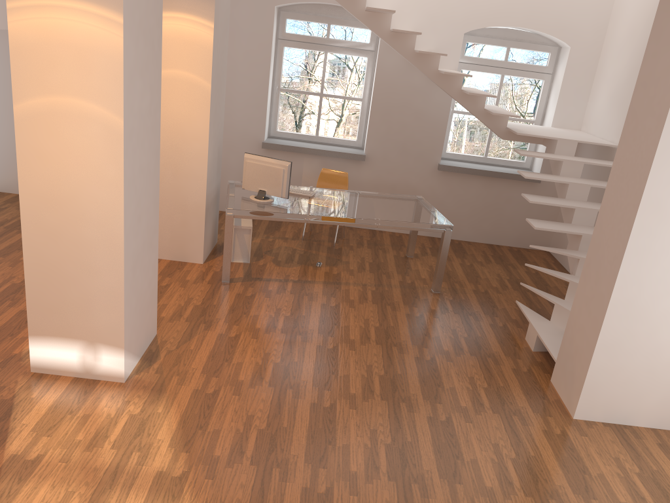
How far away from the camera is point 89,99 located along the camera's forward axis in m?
3.28

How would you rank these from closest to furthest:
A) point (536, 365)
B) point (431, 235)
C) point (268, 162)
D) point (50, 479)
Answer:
point (50, 479) → point (536, 365) → point (268, 162) → point (431, 235)

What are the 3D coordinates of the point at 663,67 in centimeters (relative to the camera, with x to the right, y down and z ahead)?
(201, -112, 354)

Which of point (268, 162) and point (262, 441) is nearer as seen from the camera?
point (262, 441)

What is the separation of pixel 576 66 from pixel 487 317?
3570 millimetres

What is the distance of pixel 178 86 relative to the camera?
541 cm

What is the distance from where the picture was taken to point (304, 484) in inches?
127

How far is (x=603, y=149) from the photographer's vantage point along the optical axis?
6654 millimetres

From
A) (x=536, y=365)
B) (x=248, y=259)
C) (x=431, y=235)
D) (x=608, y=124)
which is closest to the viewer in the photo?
(x=536, y=365)

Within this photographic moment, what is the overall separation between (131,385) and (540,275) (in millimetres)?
4924

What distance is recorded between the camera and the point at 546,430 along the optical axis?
157 inches

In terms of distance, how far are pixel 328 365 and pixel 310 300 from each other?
1135mm

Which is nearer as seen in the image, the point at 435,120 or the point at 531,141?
the point at 531,141

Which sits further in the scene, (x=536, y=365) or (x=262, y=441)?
(x=536, y=365)

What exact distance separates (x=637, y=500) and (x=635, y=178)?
196 centimetres

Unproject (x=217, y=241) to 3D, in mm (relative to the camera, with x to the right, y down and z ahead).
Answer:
(-1356, -117, 6699)

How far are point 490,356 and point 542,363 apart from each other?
44 cm

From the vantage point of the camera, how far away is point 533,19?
6.92 m

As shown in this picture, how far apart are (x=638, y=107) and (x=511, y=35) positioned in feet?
13.0

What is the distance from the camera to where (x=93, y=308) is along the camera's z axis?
3.73m

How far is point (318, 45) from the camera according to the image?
24.2ft

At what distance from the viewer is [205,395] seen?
3891mm

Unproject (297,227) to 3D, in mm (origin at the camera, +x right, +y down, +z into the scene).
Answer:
(-489, -310, 7537)
